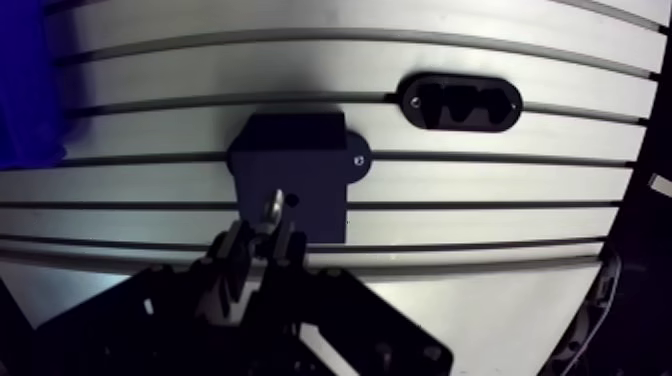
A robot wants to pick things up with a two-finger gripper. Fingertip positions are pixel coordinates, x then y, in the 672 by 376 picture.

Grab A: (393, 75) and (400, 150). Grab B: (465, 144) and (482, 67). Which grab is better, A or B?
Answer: B

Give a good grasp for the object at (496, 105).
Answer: [[458, 140], [467, 71]]

